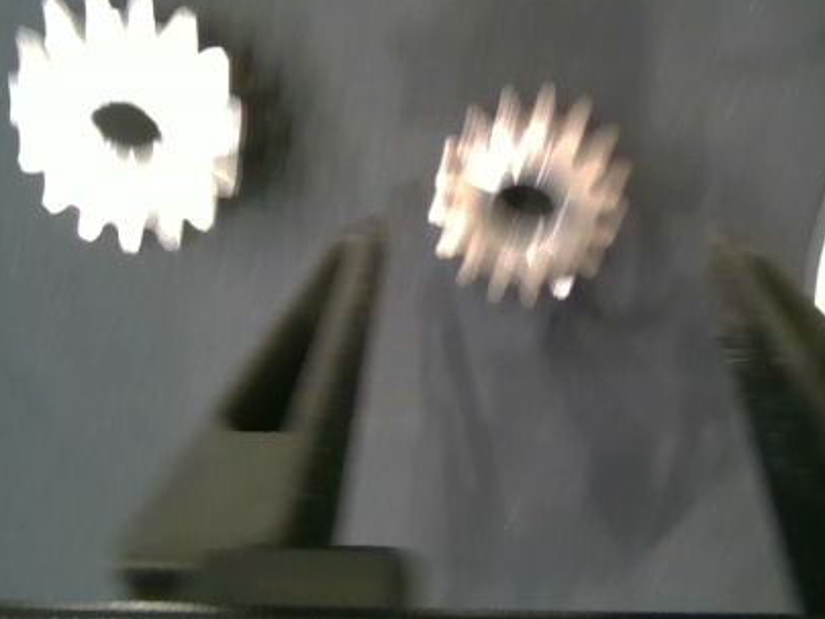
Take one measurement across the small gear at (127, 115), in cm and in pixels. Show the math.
Real size ≈ 4.9 cm
Opposite edges: (11, 115), (241, 115)
Apparent size = 241 - 11 = 230 px
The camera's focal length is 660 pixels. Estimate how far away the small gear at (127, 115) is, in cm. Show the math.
Depth = focal length × real size / apparent size = 660 × 4.9 / 230 = 14.1 cm
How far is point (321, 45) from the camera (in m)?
0.163
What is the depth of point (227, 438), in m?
0.076
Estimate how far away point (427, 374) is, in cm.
19.0
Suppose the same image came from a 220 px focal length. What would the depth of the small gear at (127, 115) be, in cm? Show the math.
Depth = focal length × real size / apparent size = 220 × 4.9 / 230 = 4.7 cm
